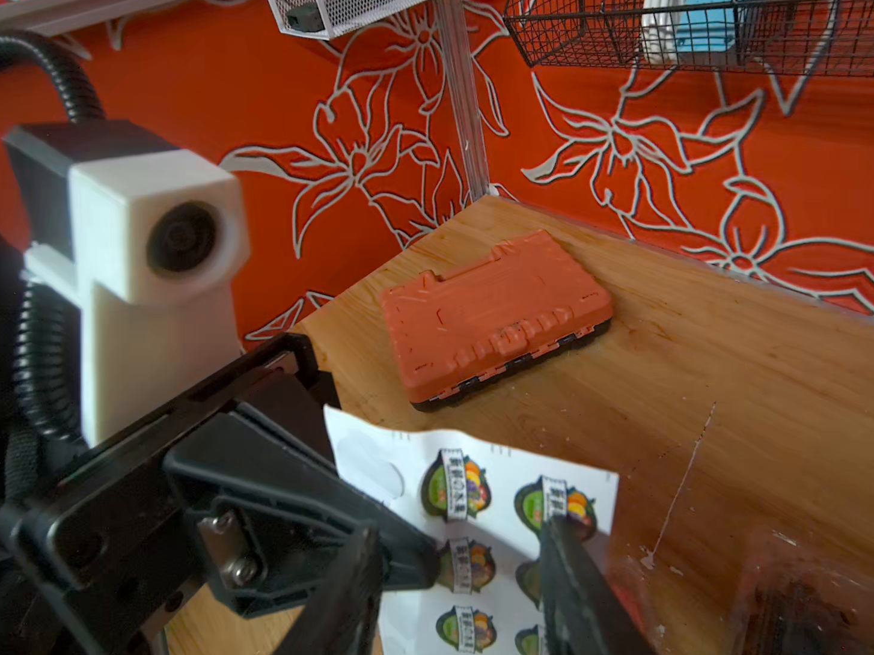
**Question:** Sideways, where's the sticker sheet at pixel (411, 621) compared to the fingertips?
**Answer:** 1.6 cm left

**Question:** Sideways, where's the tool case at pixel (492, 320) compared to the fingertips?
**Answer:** 3.3 cm right

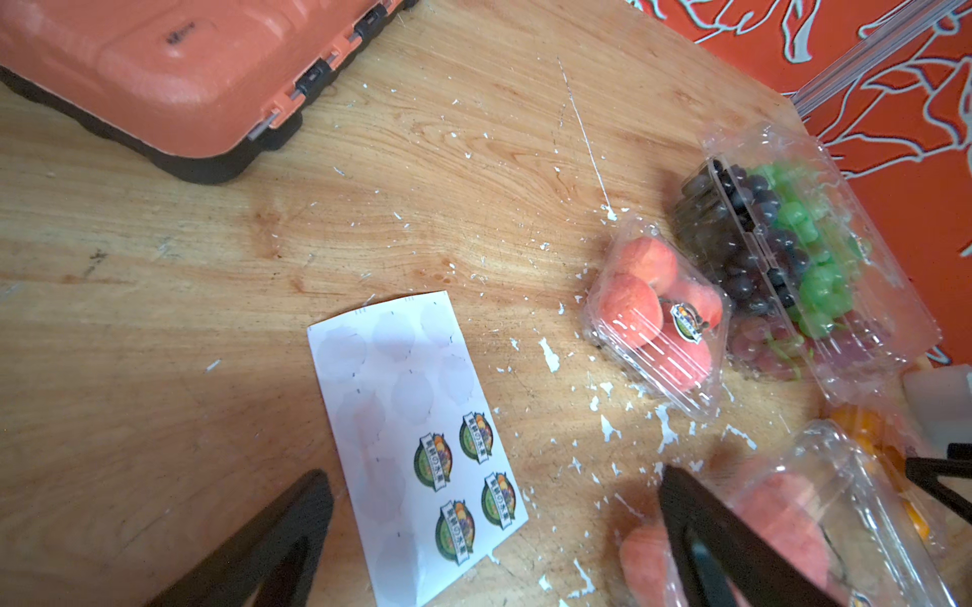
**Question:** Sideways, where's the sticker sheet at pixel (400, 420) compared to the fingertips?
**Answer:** 4.3 cm left

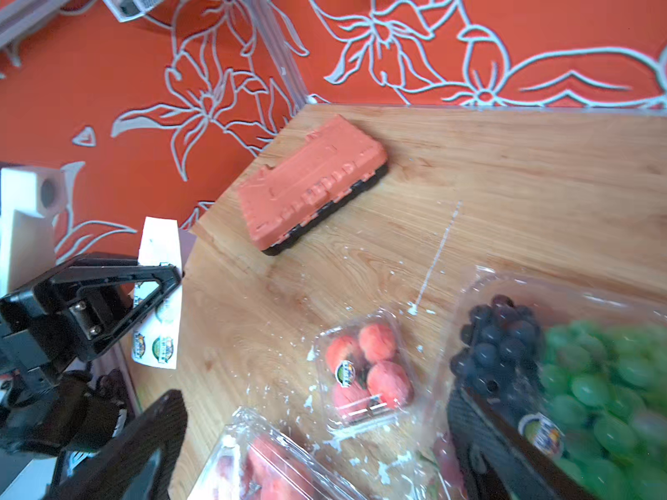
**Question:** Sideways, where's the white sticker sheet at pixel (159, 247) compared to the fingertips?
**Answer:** 13.6 cm left

